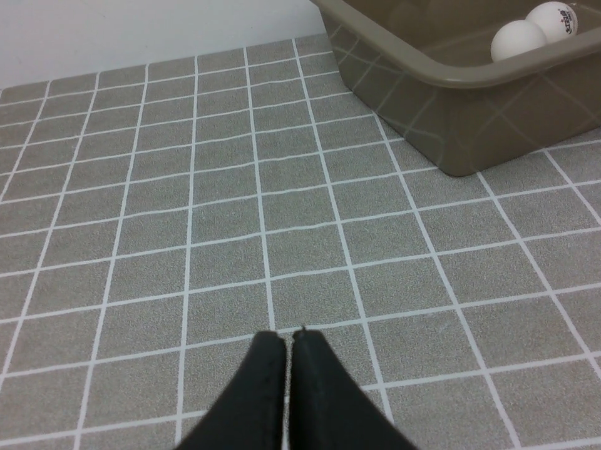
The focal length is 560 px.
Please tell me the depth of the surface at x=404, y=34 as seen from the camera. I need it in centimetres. 49.0 cm
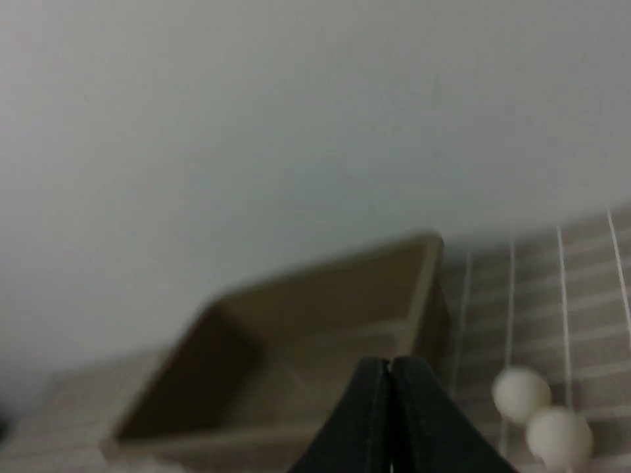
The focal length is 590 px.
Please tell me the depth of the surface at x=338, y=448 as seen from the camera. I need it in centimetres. 8.1 cm
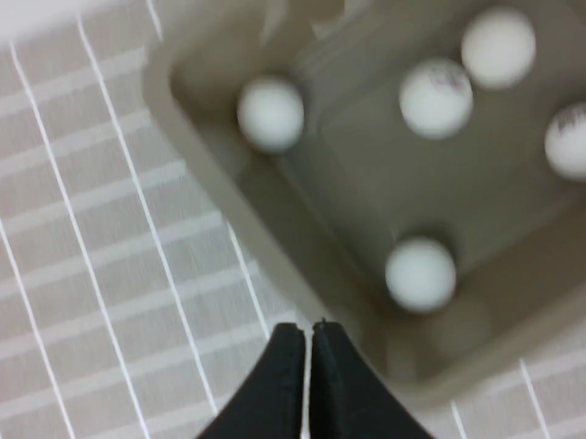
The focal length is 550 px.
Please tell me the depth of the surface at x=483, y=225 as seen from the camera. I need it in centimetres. 34.1 cm
